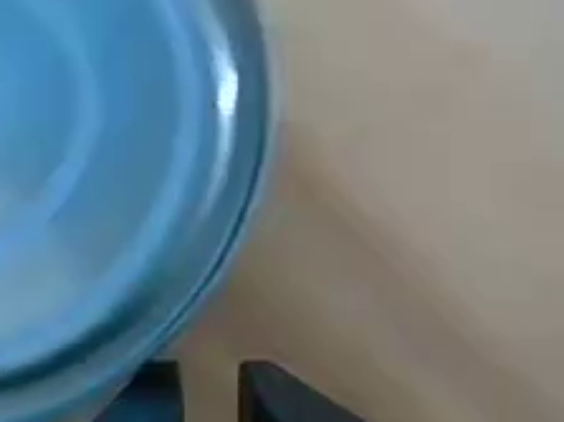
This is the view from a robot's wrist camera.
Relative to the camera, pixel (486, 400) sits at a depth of thirteen centimetres.
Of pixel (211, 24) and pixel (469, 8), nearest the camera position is pixel (211, 24).
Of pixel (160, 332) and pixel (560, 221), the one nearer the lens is pixel (160, 332).
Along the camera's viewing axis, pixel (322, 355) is thirteen centimetres out.
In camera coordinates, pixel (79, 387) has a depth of ten centimetres.
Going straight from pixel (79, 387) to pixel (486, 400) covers six centimetres.
